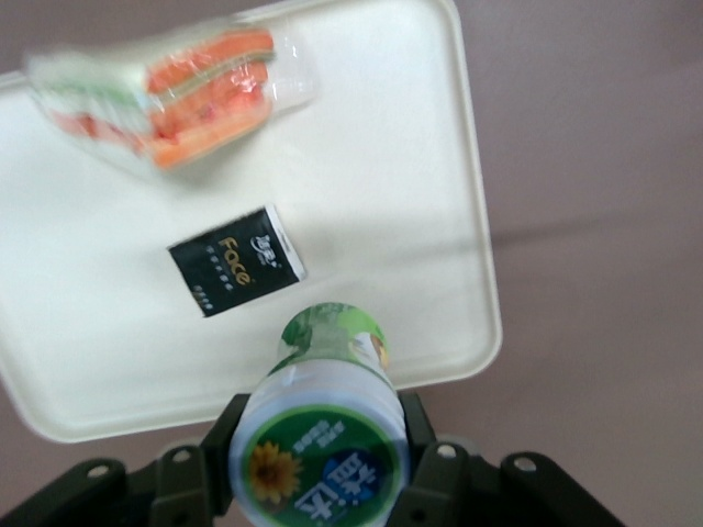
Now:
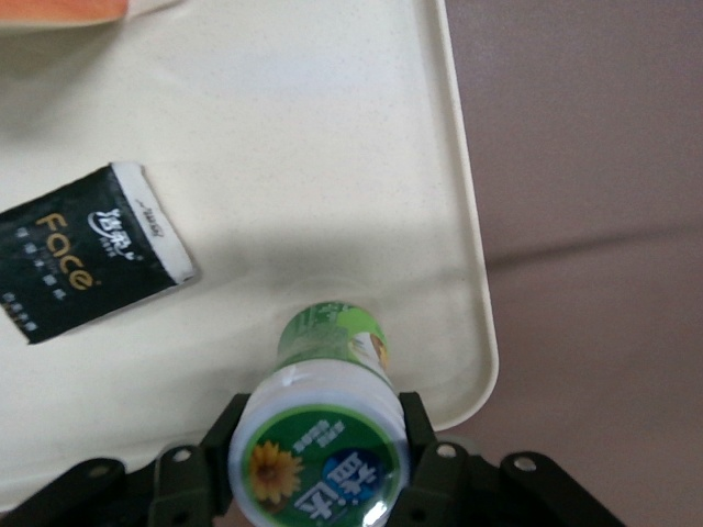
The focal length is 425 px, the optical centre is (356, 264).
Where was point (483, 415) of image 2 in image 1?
[490, 370]
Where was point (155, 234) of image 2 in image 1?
[287, 250]
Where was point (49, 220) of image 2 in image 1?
[227, 241]
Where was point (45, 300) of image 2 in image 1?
[219, 290]
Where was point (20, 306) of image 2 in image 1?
[204, 294]
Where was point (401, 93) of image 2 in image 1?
[441, 161]
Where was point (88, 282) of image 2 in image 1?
[247, 280]
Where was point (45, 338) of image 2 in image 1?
[214, 314]
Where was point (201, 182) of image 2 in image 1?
[310, 216]
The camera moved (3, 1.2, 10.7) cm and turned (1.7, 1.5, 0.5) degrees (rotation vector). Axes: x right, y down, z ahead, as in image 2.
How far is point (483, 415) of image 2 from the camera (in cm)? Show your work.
Match in image 1: (490, 370)
Lens distortion: small
With the camera's turn undone = (490, 370) rotated by (-1.7, -1.5, -0.5) degrees = (480, 381)
Parallax in y = 381 - 415 = -34 px
Pixels from centre = 381 - 264 = 117 px
Depth = (focal length · move down - pixels from centre · move ahead) / parallax = (425 · 1.2 - 117 · 10.7) / (-34) = (510 - 1251.9) / (-34) = -741.9 / (-34) = 21.8 cm
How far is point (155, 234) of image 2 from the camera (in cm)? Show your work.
Match in image 1: (287, 250)
Lens distortion: small
With the camera's turn undone = (287, 250) rotated by (-1.7, -1.5, -0.5) degrees = (276, 263)
Parallax in x = 276 - 155 = 121 px
Pixels from centre = 276 - 356 = -80 px
Depth = (focal length · move right - pixels from centre · move ahead) / parallax = (425 · 3 - (-80) · 10.7) / 121 = (1275 - (-856)) / 121 = 2131 / 121 = 17.6 cm
